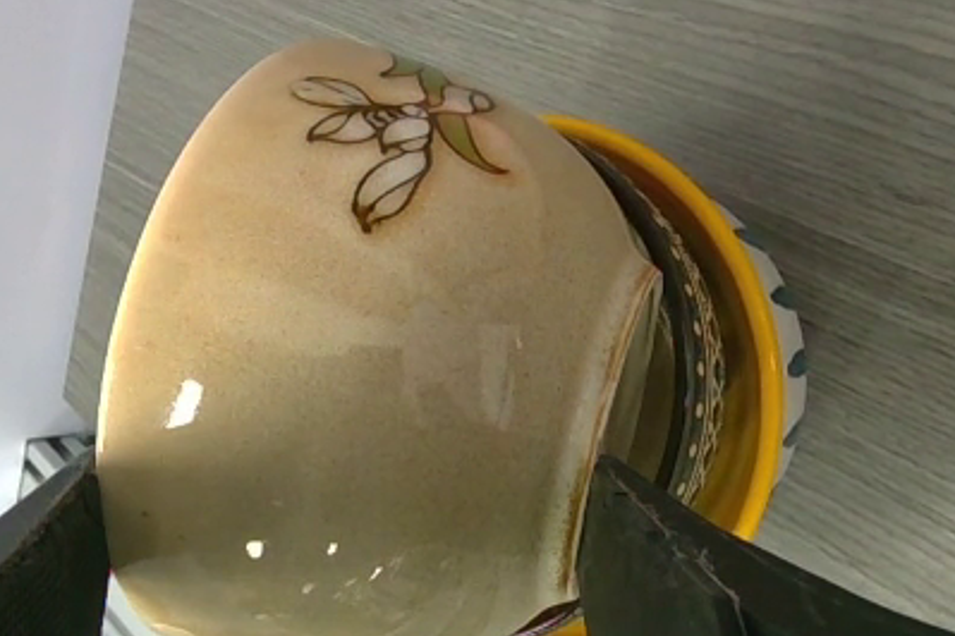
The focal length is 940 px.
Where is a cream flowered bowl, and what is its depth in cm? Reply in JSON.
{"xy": [388, 300], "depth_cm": 12.1}
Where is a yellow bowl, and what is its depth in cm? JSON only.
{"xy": [745, 467], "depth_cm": 18.5}
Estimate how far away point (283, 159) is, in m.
0.127
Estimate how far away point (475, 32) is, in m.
0.298
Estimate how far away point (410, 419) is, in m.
0.122
